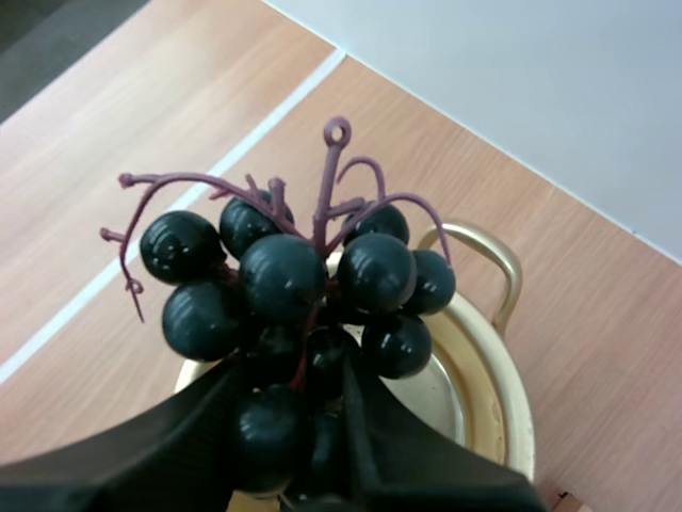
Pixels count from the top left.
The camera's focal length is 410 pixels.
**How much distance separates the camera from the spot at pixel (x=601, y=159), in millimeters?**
234 millimeters

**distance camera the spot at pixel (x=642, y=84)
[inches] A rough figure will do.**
7 inches

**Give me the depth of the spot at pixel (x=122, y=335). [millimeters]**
297 millimeters

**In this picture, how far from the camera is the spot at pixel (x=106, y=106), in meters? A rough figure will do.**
0.38 meters

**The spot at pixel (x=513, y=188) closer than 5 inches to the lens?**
no

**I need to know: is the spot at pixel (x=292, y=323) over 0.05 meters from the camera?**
yes

